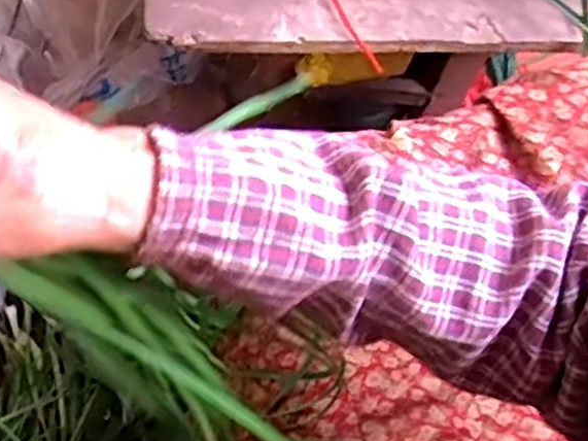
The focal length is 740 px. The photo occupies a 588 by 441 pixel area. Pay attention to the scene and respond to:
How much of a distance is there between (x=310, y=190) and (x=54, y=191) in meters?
0.091

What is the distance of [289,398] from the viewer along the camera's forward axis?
477mm

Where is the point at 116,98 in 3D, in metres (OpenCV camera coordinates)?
(-0.251, -0.172, 1.037)

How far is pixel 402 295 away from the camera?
288 mm

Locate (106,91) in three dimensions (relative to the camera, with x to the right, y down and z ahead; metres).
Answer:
(-0.261, -0.179, 1.020)

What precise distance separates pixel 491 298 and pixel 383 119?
663 millimetres

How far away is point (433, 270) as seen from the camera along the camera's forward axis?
0.965ft

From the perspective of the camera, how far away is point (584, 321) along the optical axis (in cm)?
30.3

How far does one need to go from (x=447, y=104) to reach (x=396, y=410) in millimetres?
495

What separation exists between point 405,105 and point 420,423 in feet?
1.645

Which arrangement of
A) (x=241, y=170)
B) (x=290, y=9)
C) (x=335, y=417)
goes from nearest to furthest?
1. (x=241, y=170)
2. (x=335, y=417)
3. (x=290, y=9)

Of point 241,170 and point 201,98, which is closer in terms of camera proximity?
point 241,170

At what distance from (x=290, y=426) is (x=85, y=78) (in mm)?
708

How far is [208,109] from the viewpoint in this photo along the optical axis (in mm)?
1056

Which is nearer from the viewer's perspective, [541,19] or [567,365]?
[567,365]

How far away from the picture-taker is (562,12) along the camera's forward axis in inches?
25.26

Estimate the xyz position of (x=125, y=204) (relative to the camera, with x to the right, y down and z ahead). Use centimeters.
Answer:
(-5.4, -0.5, 23.4)

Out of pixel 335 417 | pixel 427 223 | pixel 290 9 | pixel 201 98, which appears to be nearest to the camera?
pixel 427 223

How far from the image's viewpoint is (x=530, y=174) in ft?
1.759

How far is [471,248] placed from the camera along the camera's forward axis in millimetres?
299

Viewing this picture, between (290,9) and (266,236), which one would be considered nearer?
(266,236)

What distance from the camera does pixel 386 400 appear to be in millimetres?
469

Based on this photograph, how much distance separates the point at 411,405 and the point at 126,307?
0.230m
